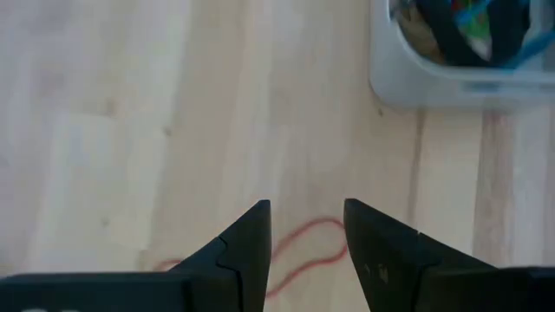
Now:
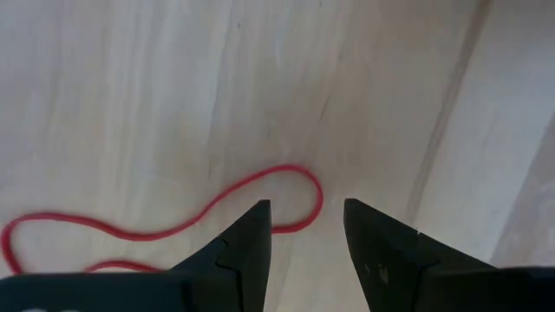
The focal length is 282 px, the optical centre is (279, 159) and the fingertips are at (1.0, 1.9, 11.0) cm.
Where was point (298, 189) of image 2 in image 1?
[334, 235]
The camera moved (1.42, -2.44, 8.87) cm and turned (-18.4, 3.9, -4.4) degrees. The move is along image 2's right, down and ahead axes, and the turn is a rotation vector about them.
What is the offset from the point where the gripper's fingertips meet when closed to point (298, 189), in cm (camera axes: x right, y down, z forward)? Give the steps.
In image 1: (334, 235)
Lens distortion: small
With the camera's turn undone = (334, 235) rotated by (18.4, -3.9, 4.4) degrees = (310, 145)
Shift in y = 145 - 189 = -44 px
Pixels from centre = 145 - 159 = -14 px
Depth = (focal length * move down - pixels from centre * move ahead) / shift = (282 * (-2.44) - (-14) * 8.87) / (-44) = (-688.08 - (-124.18)) / (-44) = -563.9 / (-44) = 12.8 cm
Right of the camera = (x - centre x) * depth / focal length = (298 - 279) * 12.8 / 282 = 0.9 cm
Down from the camera = (y - centre y) * depth / focal length = (189 - 159) * 12.8 / 282 = 1.4 cm
Offset = (right, down, depth) - fingertips = (0.9, 1.4, 12.8) - (1.0, 1.9, 11.0) = (-0.1, -0.5, 1.8) cm
Would closing now pinch that exact spot? no
